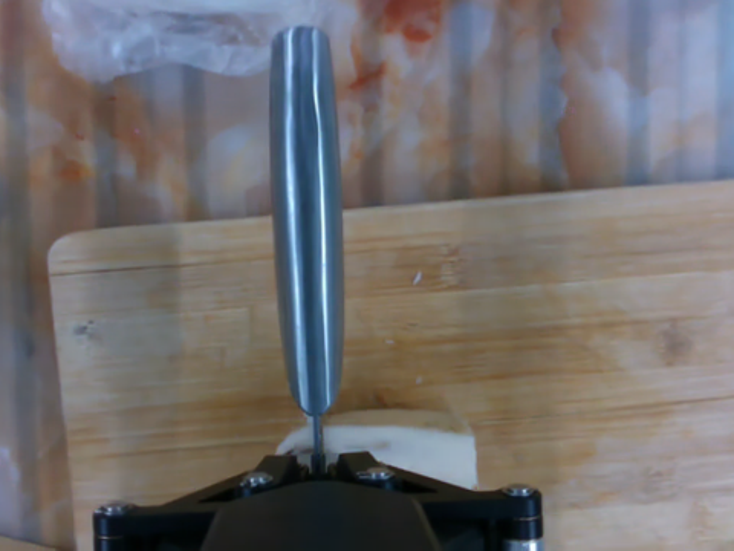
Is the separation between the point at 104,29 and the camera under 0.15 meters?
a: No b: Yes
a
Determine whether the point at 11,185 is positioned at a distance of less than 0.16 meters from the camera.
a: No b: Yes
a
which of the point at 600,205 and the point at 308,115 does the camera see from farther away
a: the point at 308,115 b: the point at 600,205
b
